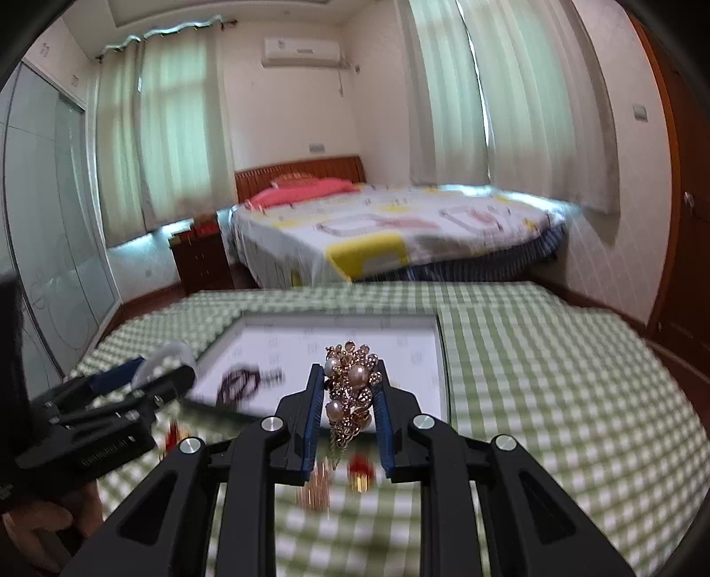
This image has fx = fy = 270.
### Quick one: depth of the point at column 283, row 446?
About 6.9 cm

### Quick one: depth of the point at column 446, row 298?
About 52.8 cm

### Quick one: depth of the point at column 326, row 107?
About 237.4 cm

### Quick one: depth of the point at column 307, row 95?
About 222.3 cm

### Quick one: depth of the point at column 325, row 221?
About 94.6 cm

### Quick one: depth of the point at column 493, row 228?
About 92.1 cm

